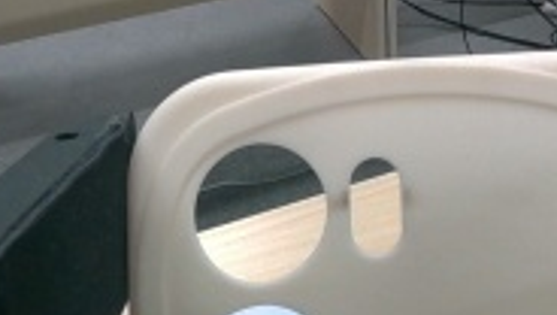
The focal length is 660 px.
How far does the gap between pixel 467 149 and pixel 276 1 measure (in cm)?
228.0

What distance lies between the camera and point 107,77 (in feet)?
6.677

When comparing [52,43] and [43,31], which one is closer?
[43,31]

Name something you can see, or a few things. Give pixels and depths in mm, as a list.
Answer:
- cream phone case (428, 268): 89 mm

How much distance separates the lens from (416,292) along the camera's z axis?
3.55 inches

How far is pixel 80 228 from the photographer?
0.081 m

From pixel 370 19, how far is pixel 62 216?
5.728 feet

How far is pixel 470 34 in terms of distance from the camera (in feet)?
6.174

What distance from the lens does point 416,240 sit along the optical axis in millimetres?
89

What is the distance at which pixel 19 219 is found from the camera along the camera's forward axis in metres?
0.072

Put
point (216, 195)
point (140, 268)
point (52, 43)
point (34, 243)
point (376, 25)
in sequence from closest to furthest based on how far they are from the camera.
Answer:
point (34, 243)
point (140, 268)
point (216, 195)
point (376, 25)
point (52, 43)

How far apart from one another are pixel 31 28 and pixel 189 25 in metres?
0.746

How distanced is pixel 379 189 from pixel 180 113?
42.0cm

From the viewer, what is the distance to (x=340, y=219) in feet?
0.294

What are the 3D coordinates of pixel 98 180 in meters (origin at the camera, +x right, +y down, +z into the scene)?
(-0.022, 0.003, 0.085)

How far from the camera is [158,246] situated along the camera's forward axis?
3.62 inches

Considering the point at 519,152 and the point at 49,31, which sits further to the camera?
the point at 49,31

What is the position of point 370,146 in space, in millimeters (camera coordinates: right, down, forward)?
(12, -1, 87)
